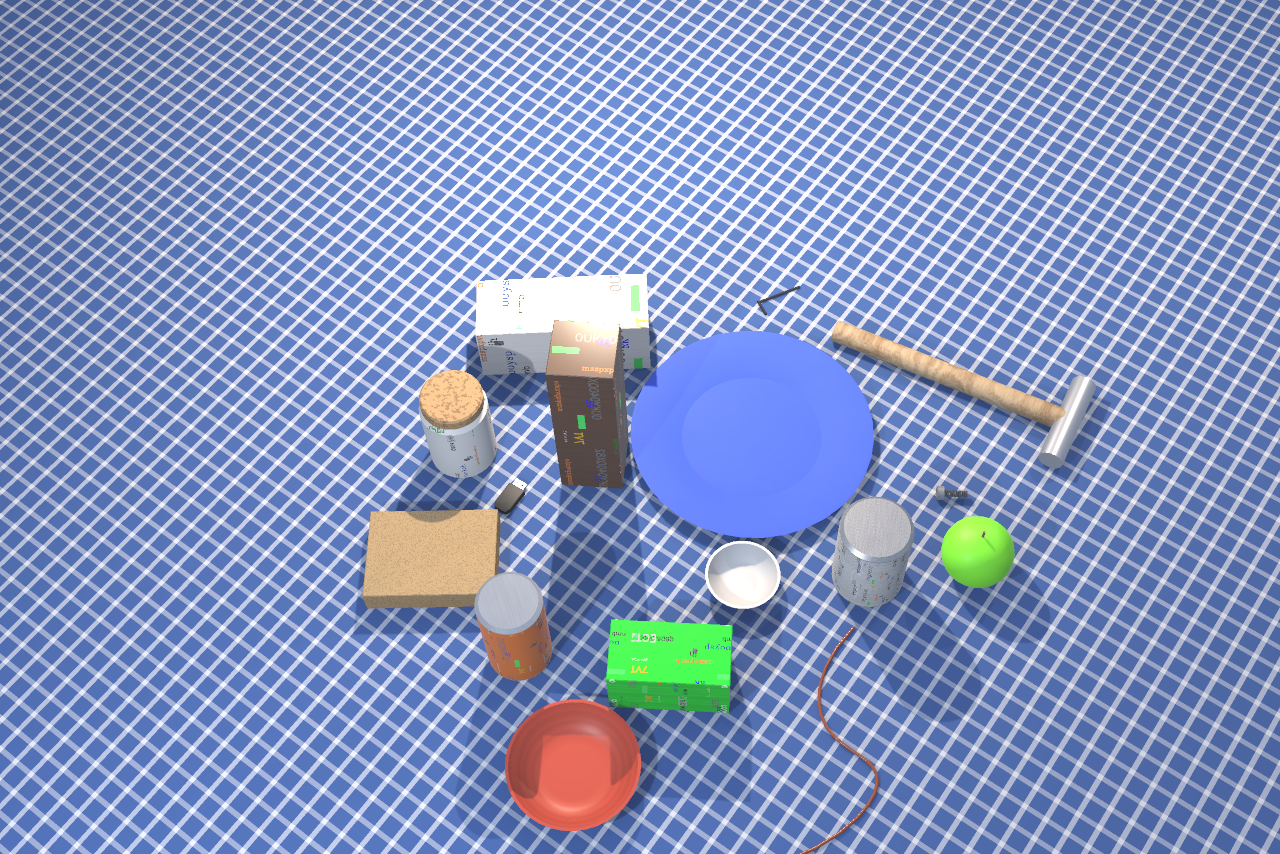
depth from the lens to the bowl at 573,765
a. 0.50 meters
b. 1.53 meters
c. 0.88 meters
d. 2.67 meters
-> b. 1.53 meters
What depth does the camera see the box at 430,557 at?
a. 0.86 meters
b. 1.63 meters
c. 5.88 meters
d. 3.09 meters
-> b. 1.63 meters
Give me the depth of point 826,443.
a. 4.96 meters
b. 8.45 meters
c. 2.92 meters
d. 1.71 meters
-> d. 1.71 meters
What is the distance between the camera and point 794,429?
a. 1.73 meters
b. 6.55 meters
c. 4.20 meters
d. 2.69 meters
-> a. 1.73 meters
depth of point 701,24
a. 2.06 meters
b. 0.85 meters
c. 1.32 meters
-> a. 2.06 meters
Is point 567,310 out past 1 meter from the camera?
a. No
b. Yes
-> b. Yes
